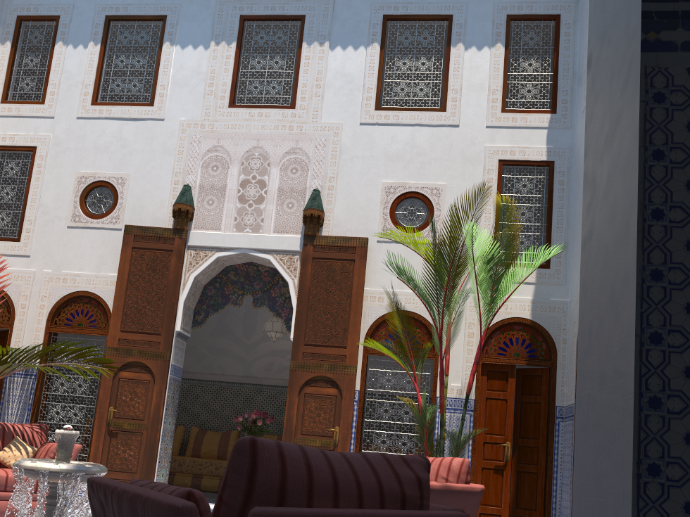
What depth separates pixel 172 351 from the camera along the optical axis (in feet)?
17.7

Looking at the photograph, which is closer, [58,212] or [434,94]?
[58,212]

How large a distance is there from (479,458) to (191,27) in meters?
4.90

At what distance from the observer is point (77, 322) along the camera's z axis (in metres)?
5.62

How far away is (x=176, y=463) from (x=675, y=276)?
690 centimetres

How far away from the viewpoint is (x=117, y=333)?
17.8 feet

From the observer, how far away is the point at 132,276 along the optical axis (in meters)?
5.58

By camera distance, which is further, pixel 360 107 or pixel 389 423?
pixel 389 423

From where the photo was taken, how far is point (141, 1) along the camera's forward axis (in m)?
6.60

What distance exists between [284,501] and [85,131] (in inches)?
230

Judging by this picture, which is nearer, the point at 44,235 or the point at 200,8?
the point at 44,235

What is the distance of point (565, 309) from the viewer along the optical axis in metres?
5.14

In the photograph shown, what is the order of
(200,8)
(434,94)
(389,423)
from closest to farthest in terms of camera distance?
(200,8), (389,423), (434,94)

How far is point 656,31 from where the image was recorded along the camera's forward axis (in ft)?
2.09

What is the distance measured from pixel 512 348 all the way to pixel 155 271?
320cm

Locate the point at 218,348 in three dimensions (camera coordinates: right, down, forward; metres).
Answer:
(-1.61, 1.14, 7.77)

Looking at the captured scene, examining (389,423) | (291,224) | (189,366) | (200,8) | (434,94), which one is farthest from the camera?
(434,94)

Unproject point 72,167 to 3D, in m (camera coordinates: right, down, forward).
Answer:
(-2.62, -0.86, 6.11)

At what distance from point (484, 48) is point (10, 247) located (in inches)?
188

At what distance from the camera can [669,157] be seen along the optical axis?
595mm

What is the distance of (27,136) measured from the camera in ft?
20.6

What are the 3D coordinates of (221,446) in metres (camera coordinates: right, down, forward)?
(-1.48, 2.23, 7.11)

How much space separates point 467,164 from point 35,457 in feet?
13.9
